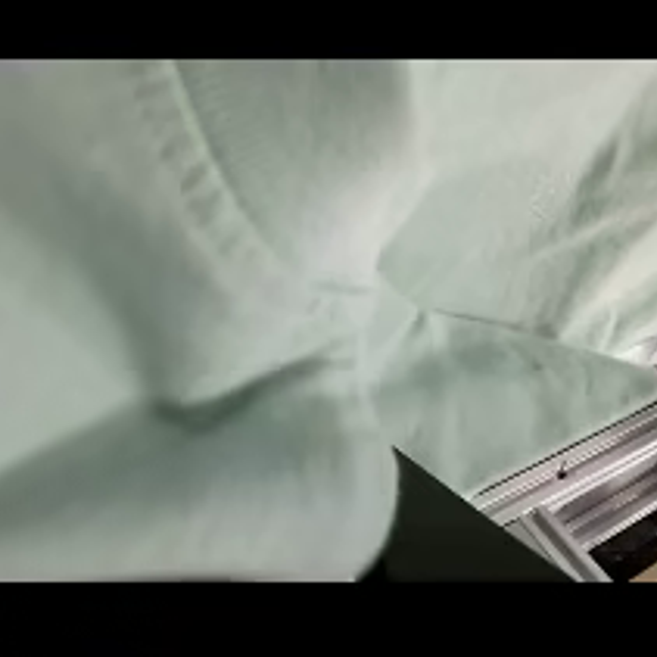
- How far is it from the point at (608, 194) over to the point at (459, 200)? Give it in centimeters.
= 6.1
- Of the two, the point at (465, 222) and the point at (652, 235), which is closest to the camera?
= point at (465, 222)
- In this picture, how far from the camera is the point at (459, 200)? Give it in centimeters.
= 18.6
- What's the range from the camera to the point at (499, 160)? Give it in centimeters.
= 18.3
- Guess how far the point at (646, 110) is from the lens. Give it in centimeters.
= 20.2
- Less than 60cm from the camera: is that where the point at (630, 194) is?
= Yep
